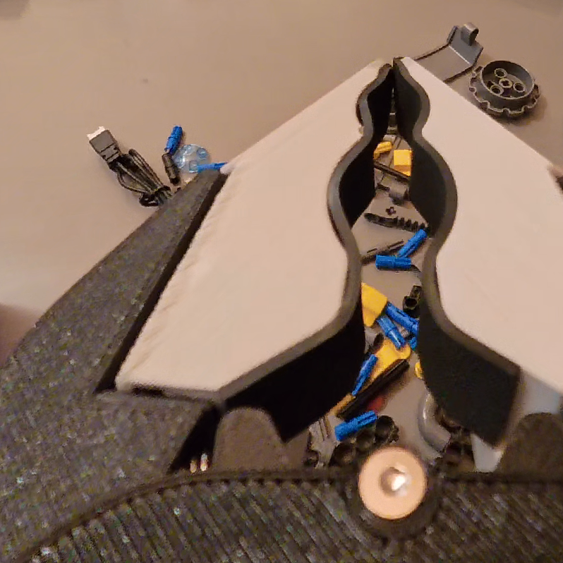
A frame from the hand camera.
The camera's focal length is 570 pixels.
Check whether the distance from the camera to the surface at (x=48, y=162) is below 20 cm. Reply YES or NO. NO
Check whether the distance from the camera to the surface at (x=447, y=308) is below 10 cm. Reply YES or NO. YES
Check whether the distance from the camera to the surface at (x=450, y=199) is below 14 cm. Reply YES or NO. YES
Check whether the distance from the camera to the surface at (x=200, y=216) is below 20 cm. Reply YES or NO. YES
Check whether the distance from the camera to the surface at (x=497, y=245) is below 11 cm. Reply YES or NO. YES
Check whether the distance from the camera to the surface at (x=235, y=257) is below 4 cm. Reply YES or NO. NO
